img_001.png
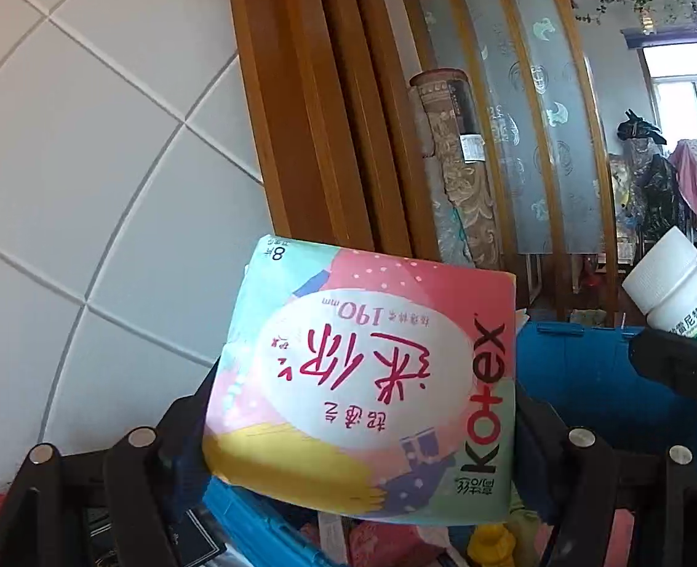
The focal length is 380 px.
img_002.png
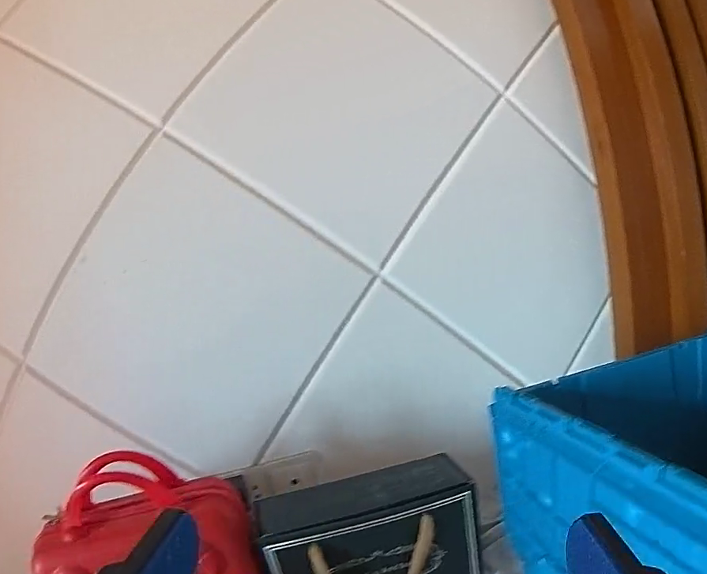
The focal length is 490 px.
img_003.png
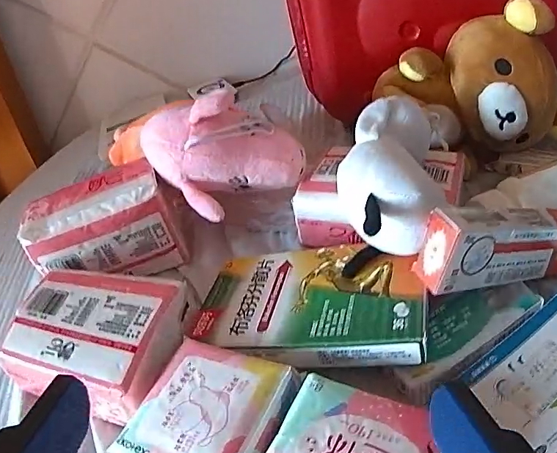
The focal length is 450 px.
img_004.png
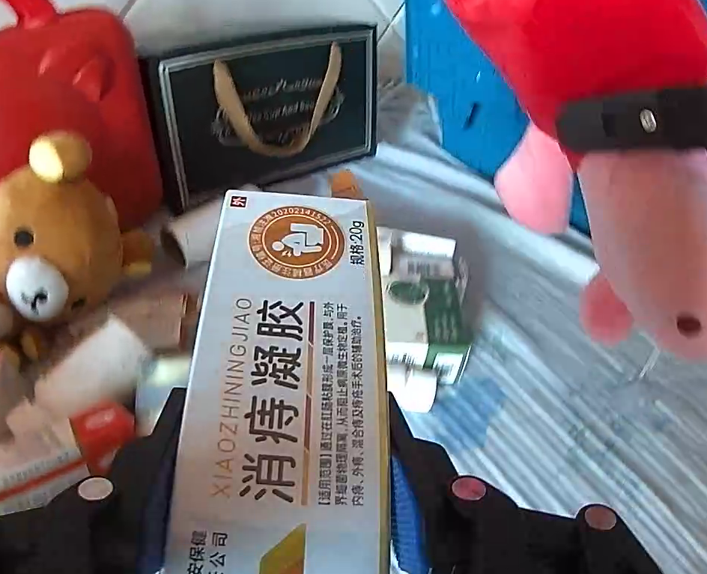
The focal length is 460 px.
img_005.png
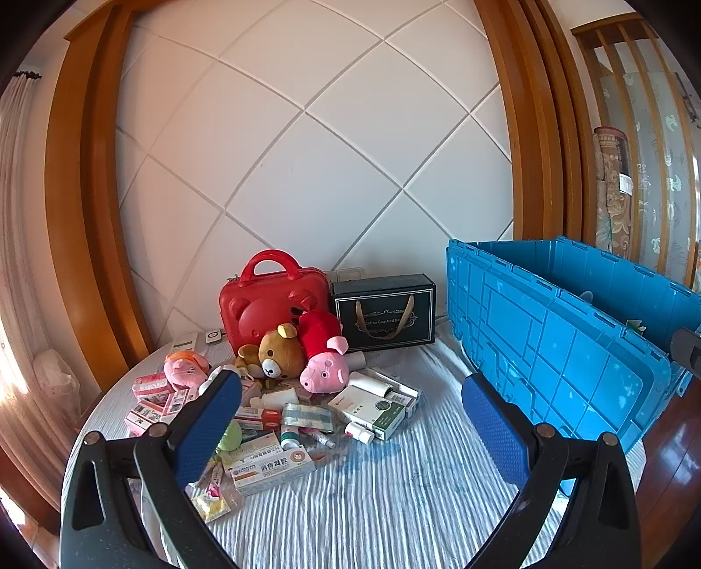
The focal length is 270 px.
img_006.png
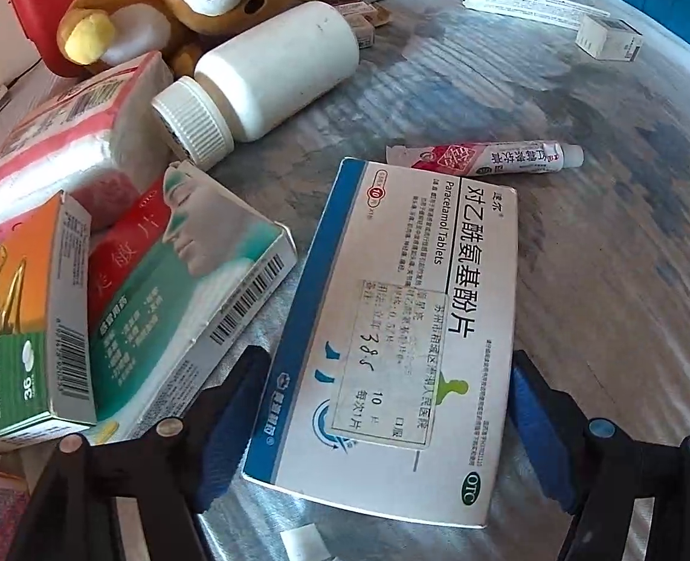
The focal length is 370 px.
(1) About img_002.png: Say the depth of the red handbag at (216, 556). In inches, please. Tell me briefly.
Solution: Maybe 18in.
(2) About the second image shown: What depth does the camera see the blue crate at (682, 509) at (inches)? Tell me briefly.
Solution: Close to 9in.
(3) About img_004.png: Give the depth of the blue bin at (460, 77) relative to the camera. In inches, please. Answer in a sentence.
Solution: I'd say 18in.
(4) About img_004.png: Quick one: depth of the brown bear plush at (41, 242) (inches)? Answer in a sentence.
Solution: The camera is 10in from the brown bear plush at (41, 242).
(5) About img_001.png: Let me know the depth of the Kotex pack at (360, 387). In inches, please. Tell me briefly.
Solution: 3in from the camera.
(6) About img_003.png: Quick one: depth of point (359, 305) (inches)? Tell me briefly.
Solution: Estimated at 10in.
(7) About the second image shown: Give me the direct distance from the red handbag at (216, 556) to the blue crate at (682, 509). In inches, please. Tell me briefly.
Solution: Best guess: 18in.
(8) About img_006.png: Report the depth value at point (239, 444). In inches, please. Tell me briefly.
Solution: Estimated at 4in.
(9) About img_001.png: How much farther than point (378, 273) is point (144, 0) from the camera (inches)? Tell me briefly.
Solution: Around 18in, I think.
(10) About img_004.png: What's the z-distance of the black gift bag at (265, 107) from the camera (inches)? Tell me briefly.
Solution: Roughly 18in.
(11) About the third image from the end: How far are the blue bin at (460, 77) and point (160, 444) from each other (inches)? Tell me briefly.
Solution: Close to 19in.
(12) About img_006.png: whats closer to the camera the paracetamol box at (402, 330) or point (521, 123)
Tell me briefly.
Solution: The paracetamol box at (402, 330), I think.
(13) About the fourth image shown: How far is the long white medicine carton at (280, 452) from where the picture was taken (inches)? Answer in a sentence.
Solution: That's 3in.
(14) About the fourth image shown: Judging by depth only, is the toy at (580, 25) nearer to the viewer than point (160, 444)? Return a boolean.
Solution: False
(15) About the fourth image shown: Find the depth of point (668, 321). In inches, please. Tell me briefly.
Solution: Around 4in.
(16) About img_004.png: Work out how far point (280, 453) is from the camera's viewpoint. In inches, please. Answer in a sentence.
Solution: It's about 3in away.
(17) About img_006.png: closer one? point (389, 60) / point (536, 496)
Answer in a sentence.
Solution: Point (536, 496) is nearer.
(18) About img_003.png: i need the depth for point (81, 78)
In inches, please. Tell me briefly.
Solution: 26in or so.
